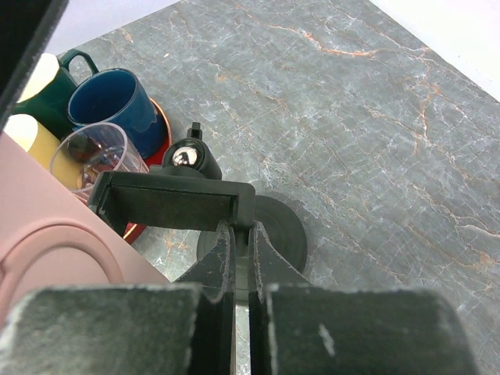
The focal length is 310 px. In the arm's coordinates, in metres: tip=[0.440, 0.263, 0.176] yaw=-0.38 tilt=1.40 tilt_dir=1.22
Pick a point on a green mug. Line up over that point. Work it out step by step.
Green mug: pixel (51, 86)
Spot straight below the gripper: (244, 230)
Offset right in the picture ≈ -0.228 m
Offset up in the picture ≈ 0.213 m
Picture right, in the arm's axes = (cos(yaw), sin(yaw)) = (cos(-0.38), sin(-0.38)) = (0.929, -0.371)
Picture up, in the arm's axes = (-sin(yaw), cos(yaw)) = (0.371, 0.929)
Move = offset right × picture right + offset up × picture up = -0.228 × (0.929, -0.371) + 0.213 × (0.371, 0.929) = (-0.133, 0.282) m
Goal = tip + move = (0.440, 0.263) + (-0.133, 0.282) = (0.307, 0.545) m
Distance to move = √((-0.133)² + 0.282²) = 0.312 m
Already lined up (within 0.02 m)? 0.312 ≥ 0.02, so no
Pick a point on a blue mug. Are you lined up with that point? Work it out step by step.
Blue mug: pixel (112, 97)
Spot straight below the gripper: (244, 230)
Offset right in the picture ≈ -0.190 m
Offset up in the picture ≈ 0.241 m
Picture right, in the arm's axes = (cos(yaw), sin(yaw)) = (cos(-0.38), sin(-0.38)) = (0.929, -0.371)
Picture up, in the arm's axes = (-sin(yaw), cos(yaw)) = (0.371, 0.929)
Move = offset right × picture right + offset up × picture up = -0.190 × (0.929, -0.371) + 0.241 × (0.371, 0.929) = (-0.087, 0.294) m
Goal = tip + move = (0.440, 0.263) + (-0.087, 0.294) = (0.353, 0.557) m
Distance to move = √((-0.087)² + 0.294²) = 0.307 m
Lined up (within 0.02 m)? 0.307 ≥ 0.02, so no
